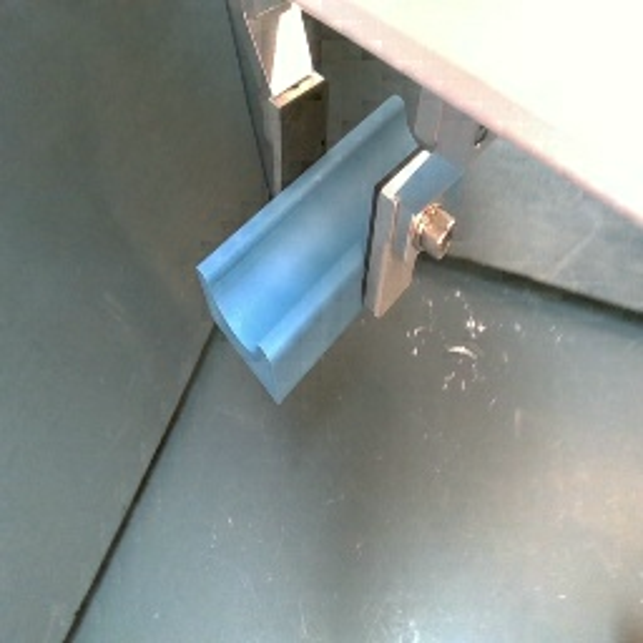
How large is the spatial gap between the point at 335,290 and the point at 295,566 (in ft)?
0.32

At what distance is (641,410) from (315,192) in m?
0.18

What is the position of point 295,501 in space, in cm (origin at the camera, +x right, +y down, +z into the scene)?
(-0.9, 6.1, 18.2)

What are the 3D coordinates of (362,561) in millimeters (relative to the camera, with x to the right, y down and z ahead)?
(21, 77, 170)

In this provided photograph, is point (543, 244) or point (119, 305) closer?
point (119, 305)

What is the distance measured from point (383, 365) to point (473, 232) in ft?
0.26

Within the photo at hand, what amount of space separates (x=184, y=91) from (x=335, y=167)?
11.5 cm

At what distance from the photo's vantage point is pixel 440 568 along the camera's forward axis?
167 millimetres

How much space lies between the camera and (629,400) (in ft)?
0.64

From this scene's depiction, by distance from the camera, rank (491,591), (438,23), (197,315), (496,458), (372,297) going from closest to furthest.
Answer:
(438,23), (372,297), (491,591), (496,458), (197,315)

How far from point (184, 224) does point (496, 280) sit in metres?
0.18

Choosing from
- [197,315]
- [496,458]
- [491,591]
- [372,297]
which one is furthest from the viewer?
[197,315]

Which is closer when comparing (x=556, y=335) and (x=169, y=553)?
(x=169, y=553)

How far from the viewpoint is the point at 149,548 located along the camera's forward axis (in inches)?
6.88

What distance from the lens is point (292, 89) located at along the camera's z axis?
0.457 feet

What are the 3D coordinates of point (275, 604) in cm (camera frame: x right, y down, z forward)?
(-1.6, 8.8, 16.4)

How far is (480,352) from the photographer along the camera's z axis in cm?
21.1

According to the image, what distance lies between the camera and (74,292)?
17.0cm

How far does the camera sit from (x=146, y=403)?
0.19m

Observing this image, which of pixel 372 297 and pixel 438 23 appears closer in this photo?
pixel 438 23

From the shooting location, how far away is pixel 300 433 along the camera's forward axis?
0.20 m

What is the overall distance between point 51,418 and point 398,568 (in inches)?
5.99

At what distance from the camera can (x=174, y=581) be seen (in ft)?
0.55
